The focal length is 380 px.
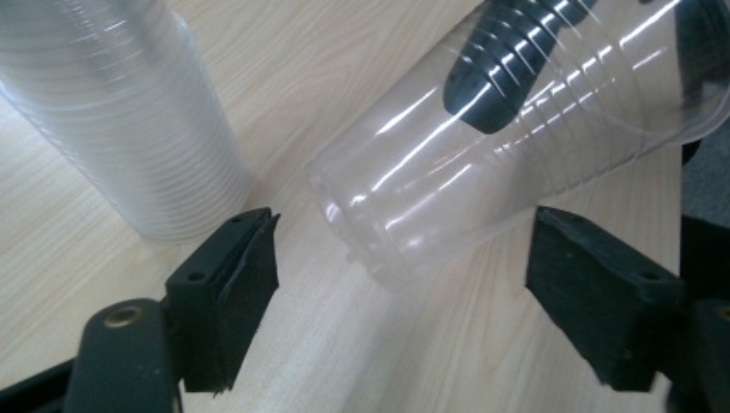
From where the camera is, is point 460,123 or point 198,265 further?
point 460,123

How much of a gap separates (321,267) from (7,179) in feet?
0.690

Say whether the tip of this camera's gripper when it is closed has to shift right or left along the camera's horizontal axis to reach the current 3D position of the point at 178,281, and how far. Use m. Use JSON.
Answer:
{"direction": "left", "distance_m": 0.043}

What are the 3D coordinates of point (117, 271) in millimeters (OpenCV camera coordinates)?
(-130, 34, 195)

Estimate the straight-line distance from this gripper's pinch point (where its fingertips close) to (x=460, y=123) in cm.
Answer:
4.5

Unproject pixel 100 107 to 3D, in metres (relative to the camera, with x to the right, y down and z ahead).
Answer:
(-0.096, -0.036, 0.134)

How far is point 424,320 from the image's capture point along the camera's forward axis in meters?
0.177

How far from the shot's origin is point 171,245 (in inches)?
8.01

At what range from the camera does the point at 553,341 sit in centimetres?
17.1

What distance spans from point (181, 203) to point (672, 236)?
0.260 meters

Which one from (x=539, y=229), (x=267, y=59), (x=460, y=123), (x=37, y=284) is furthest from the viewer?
(x=267, y=59)

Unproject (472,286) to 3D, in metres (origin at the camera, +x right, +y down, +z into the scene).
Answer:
(0.054, 0.040, 0.188)

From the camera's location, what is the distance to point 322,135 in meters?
0.252

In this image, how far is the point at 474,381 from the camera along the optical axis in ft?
0.531

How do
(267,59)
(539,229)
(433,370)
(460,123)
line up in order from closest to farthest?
1. (539,229)
2. (460,123)
3. (433,370)
4. (267,59)

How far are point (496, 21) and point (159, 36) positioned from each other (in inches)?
4.77

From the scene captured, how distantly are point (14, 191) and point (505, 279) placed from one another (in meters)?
0.292

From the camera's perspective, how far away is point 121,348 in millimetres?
56

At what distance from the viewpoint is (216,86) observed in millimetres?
287

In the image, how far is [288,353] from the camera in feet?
0.555

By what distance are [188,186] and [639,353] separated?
0.177 metres

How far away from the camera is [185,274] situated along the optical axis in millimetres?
70

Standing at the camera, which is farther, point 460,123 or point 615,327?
point 460,123

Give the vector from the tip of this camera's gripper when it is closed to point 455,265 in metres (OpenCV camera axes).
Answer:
(0.037, 0.023, 0.081)

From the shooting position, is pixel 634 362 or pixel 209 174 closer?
pixel 634 362

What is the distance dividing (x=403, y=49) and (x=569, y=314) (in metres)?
0.277

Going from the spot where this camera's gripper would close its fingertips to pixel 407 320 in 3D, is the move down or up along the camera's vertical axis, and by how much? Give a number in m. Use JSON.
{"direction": "down", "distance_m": 0.047}
